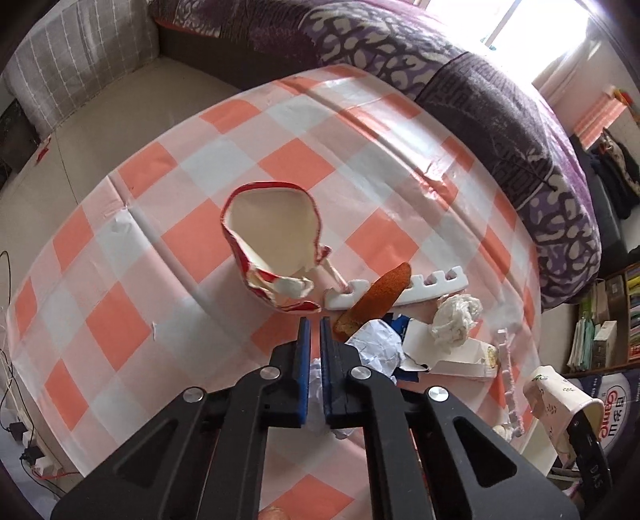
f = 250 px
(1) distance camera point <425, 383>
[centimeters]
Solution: From the viewpoint of this photo, point <425, 383> is 19 centimeters away.
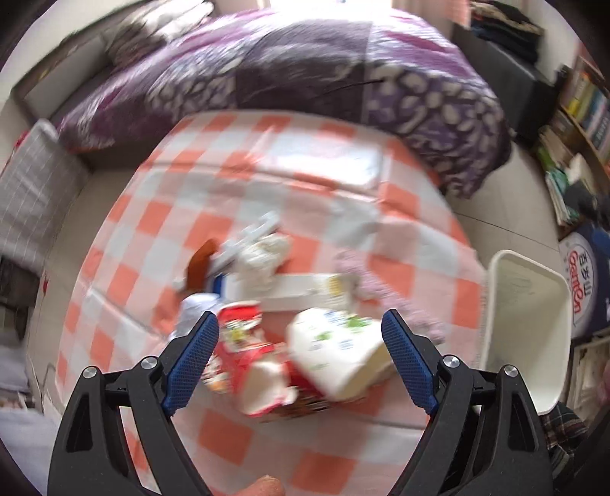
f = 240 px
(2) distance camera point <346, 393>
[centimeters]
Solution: From the viewpoint of this photo, point <346, 393> is 14 centimeters away.
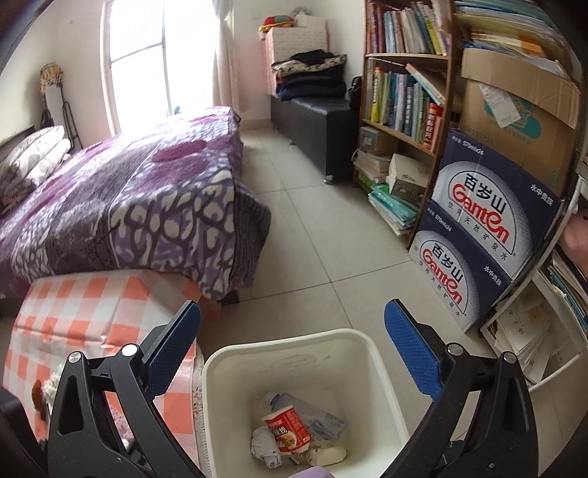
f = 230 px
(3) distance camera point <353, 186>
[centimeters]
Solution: From the viewpoint of this photo, point <353, 186> is 111 centimeters away.
